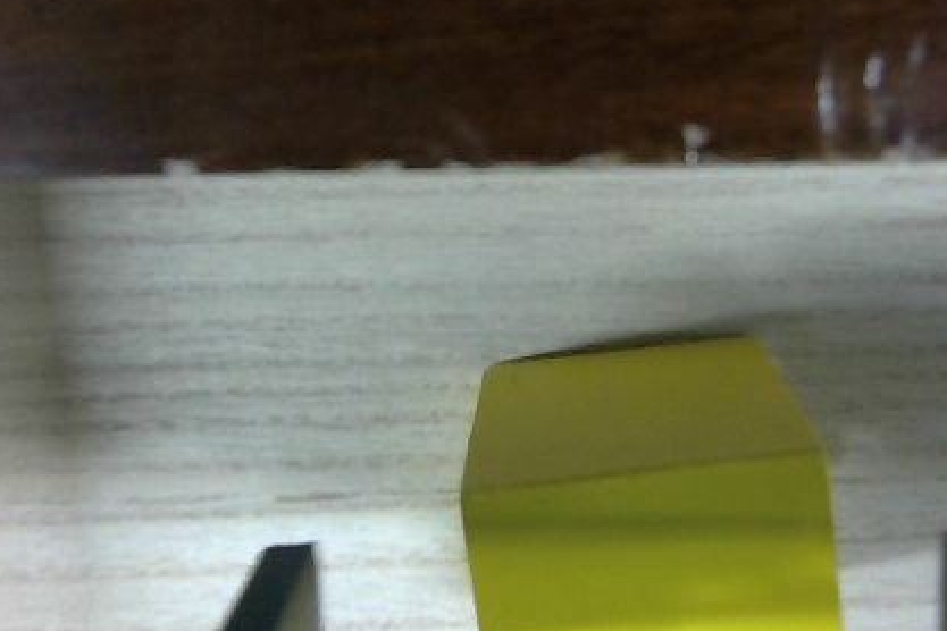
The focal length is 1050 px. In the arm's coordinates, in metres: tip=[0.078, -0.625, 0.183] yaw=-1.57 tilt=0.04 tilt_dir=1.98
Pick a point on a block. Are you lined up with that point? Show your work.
Block: pixel (650, 550)
Spot straight below the gripper: (623, 564)
Offset right in the image ≈ 0.002 m
Offset up in the image ≈ 0.016 m
Image right, in the arm's axes = (cos(yaw), sin(yaw)) = (cos(-1.57), sin(-1.57)) = (0.001, -1.000)
Image up, in the arm's axes = (-sin(yaw), cos(yaw)) = (1.000, 0.001)
Move = offset right × image right + offset up × image up = 0.002 × (0.001, -1.000) + 0.016 × (1.000, 0.001) = (0.016, -0.002) m
Target = tip + move = (0.078, -0.625) + (0.016, -0.002) = (0.094, -0.627) m
Length of the move = √(0.016² + (-0.002)²) = 0.016 m
Lined up (within 0.02 m)? 0.016 < 0.02, so yes
